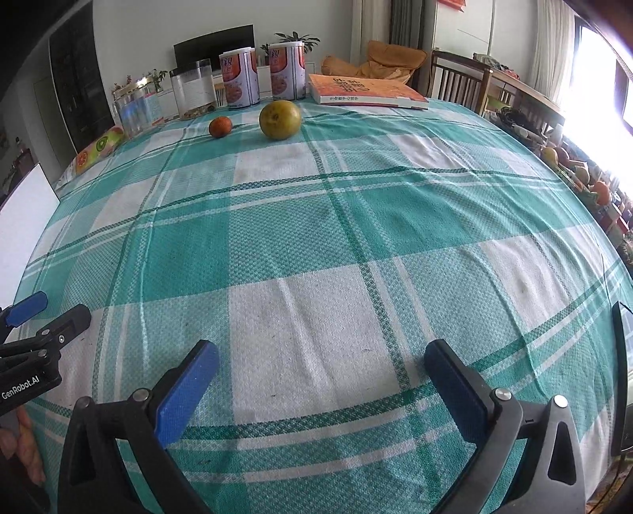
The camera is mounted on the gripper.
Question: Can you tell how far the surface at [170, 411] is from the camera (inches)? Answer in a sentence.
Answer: That's 2.4 inches.

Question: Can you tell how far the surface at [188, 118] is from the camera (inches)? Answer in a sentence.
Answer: That's 13.7 inches.

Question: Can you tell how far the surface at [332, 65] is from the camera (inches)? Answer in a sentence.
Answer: That's 53.3 inches.

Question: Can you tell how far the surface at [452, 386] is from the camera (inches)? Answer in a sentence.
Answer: That's 3.0 inches.

